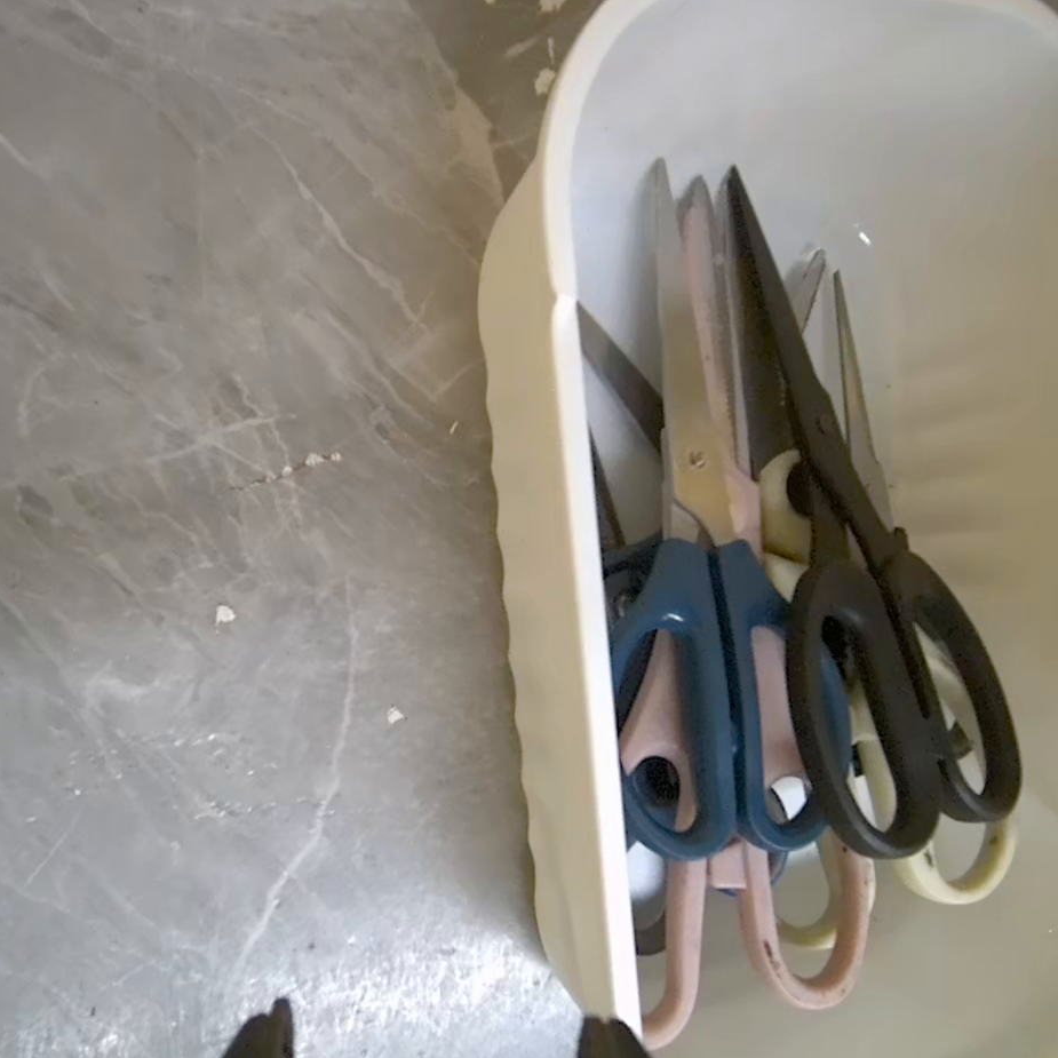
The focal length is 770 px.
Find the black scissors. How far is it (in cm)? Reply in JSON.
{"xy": [864, 607], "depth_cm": 19.4}
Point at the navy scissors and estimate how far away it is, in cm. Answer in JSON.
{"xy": [695, 641], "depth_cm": 18.4}
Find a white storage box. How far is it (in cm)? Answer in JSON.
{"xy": [909, 108], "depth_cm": 18.7}
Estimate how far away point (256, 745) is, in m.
0.190
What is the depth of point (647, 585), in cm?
18.9
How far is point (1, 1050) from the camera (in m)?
0.175
